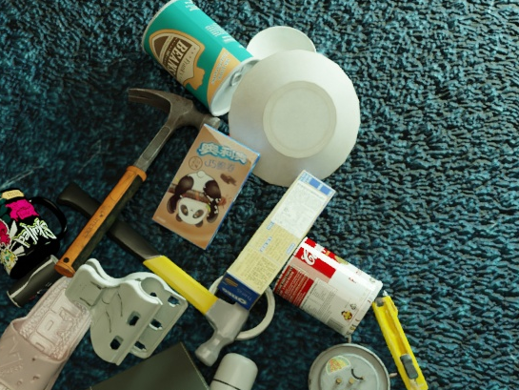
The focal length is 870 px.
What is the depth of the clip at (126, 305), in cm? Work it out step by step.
Opposite edges: (75, 273), (163, 340)
Actual span ≈ 14.3 cm
Span in pixels = sqrt((163 - 75)^2 + (340 - 273)^2) = 111 px
Distance from the camera = focal length * actual span / span in pixels = 870 * 14.3 / 111 = 112.1 cm
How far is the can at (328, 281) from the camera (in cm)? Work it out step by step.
Opposite edges: (287, 262), (367, 311)
Actual span ≈ 12.3 cm
Span in pixels = sqrt((367 - 287)^2 + (311 - 262)^2) = 94 px
Distance from the camera = focal length * actual span / span in pixels = 870 * 12.3 / 94 = 113.8 cm
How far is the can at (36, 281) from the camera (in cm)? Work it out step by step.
Opposite edges: (9, 298), (57, 261)
Actual span ≈ 8.5 cm
Span in pixels = sqrt((57 - 9)^2 + (298 - 261)^2) = 61 px
Distance from the camera = focal length * actual span / span in pixels = 870 * 8.5 / 61 = 121.2 cm
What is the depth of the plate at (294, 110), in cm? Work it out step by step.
Opposite edges: (289, 50), (289, 185)
Actual span ≈ 18.7 cm
Span in pixels = 185 - 50 = 135 px
Distance from the camera = focal length * actual span / span in pixels = 870 * 18.7 / 135 = 120.5 cm
